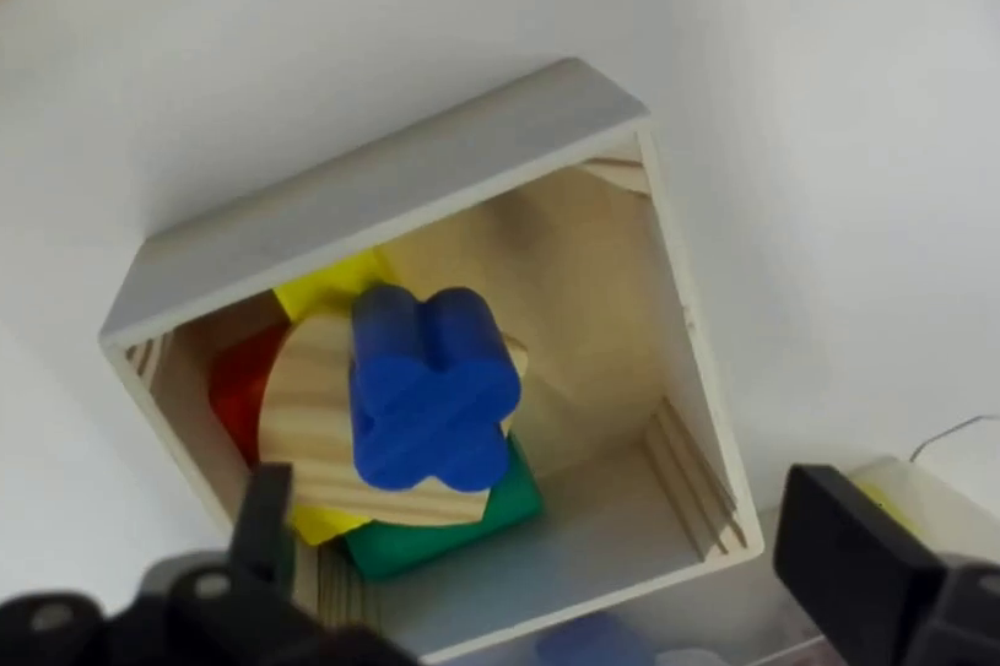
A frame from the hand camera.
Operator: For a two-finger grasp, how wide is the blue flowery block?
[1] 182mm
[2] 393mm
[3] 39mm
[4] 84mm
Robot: 3
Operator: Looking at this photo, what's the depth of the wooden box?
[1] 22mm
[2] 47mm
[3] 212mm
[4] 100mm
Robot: 3
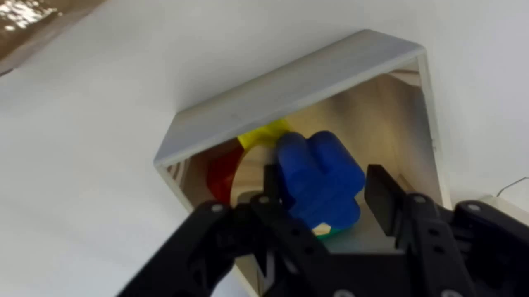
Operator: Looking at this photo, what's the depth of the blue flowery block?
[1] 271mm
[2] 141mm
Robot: 2
